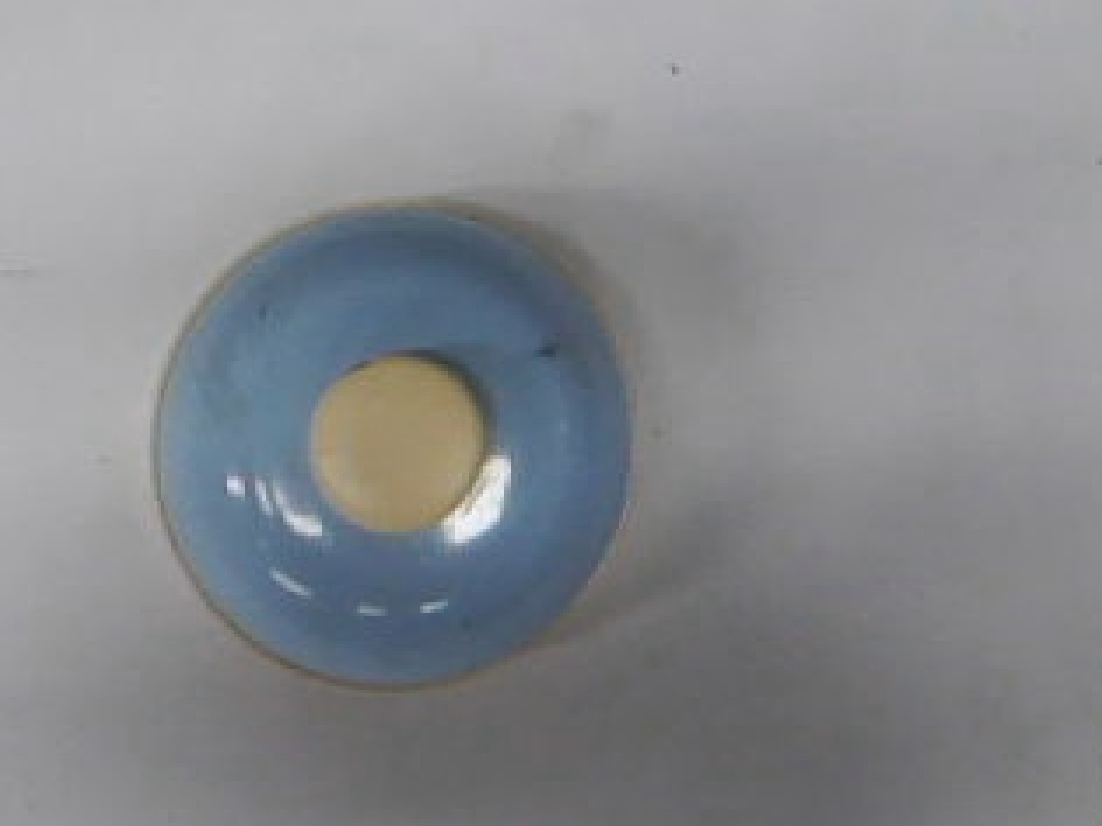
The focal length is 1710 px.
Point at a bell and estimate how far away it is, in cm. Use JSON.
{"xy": [397, 446], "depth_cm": 19.8}
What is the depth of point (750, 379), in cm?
24.7
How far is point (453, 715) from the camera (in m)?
0.24
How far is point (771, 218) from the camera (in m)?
0.25
